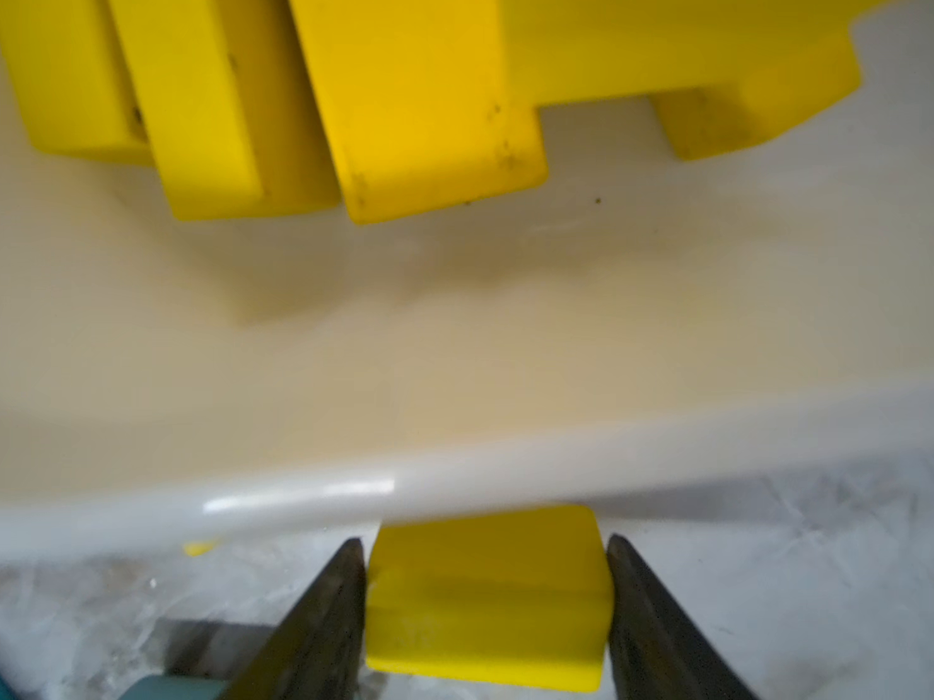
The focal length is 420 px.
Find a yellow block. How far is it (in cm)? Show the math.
Pixel: (485, 605)
Edge pixels: (369, 581), (613, 602)
Span in the image = √((613 - 369)² + (602 - 581)²) = 245 px
Real span ≈ 4.7 cm
Depth = focal length · real span / span in the image = 420 · 4.7 / 245 = 8.1 cm
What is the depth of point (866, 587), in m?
0.109
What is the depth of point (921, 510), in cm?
10.3
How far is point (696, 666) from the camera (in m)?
0.061
